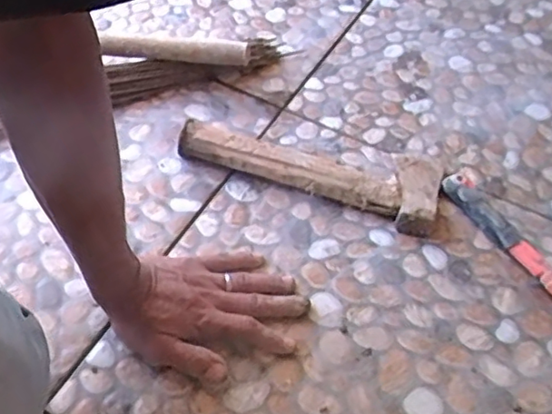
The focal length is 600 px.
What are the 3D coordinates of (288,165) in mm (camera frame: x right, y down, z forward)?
(12, -41, 586)

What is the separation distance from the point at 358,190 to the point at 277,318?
0.158 metres

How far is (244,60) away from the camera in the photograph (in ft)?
2.134

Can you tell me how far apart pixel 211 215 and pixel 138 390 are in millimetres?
180

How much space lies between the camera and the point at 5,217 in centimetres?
56.2

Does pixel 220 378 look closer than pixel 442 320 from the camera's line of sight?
Yes

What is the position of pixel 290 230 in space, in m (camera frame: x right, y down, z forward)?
(0.013, 0.022, 0.576)

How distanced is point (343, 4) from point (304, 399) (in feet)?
1.823

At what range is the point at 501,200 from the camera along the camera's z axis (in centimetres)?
61.9

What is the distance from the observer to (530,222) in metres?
0.603

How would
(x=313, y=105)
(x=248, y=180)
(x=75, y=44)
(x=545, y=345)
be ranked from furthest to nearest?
1. (x=313, y=105)
2. (x=248, y=180)
3. (x=545, y=345)
4. (x=75, y=44)

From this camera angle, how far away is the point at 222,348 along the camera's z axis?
483 mm

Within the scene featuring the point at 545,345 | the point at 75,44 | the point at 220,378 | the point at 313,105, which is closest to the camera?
the point at 75,44

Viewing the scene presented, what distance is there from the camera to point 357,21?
79.4 centimetres

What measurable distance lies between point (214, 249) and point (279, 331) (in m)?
0.101

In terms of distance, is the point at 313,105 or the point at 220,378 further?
the point at 313,105

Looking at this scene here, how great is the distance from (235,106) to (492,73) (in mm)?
325

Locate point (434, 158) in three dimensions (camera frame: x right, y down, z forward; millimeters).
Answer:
(168, -52, 639)

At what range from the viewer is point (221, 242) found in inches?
21.86

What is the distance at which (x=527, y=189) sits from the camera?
24.66 inches

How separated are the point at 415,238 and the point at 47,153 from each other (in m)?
0.351

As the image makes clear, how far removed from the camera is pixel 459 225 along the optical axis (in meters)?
0.590

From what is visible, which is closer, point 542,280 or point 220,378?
point 220,378
